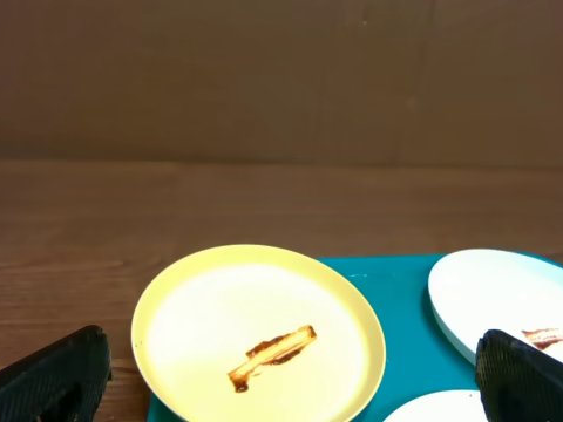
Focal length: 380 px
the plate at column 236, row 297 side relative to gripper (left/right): left
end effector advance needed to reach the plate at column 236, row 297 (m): 0.189
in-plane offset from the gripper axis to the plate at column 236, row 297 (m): left: 0.049 and down: 0.136
